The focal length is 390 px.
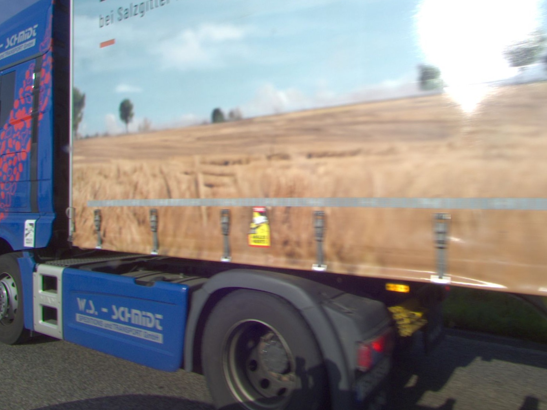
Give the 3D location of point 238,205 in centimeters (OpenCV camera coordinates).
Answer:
(-21, 0, 240)

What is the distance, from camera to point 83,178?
345 centimetres

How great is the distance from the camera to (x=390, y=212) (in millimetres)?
2018

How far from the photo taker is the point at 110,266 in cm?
390

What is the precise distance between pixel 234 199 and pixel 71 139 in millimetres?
1942

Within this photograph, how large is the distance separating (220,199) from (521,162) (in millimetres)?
1774

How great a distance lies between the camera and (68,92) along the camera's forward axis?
4378 millimetres

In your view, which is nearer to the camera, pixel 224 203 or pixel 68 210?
pixel 224 203

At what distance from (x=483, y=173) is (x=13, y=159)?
15.1 feet

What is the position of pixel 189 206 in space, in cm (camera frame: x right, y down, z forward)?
(-58, 1, 272)

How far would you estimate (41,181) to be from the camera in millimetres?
4058

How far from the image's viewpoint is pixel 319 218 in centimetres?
266

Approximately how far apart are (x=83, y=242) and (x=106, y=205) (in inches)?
17.5

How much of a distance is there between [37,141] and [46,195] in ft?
1.80

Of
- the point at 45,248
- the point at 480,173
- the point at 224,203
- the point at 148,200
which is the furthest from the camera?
the point at 45,248

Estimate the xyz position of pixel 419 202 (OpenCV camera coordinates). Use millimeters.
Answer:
(752, -13, 1914)

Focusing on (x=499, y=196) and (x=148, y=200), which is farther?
(x=148, y=200)

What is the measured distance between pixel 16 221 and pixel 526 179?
464cm

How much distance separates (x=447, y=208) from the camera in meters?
2.13

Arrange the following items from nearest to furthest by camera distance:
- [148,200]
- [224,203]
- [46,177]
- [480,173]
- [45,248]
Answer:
[480,173], [224,203], [148,200], [46,177], [45,248]

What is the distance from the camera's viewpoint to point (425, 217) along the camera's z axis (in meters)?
2.08

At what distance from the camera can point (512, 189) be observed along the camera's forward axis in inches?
77.1

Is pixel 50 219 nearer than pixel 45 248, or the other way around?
pixel 50 219
